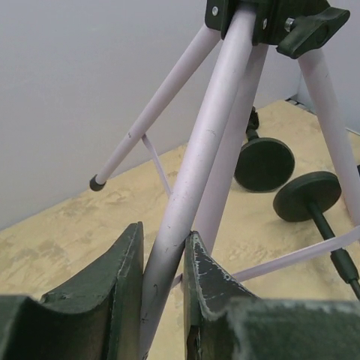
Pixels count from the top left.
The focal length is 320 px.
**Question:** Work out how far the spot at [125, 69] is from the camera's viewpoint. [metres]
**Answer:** 0.572 metres from the camera.

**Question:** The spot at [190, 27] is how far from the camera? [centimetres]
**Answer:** Close to 60.5 centimetres.

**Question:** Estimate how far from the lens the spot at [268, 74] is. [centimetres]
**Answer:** Roughly 79.9 centimetres.

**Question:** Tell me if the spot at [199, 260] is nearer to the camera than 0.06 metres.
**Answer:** No

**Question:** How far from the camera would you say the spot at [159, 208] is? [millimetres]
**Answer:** Roughly 599 millimetres from the viewpoint.

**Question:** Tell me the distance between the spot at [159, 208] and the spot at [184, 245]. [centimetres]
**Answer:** 47.9 centimetres

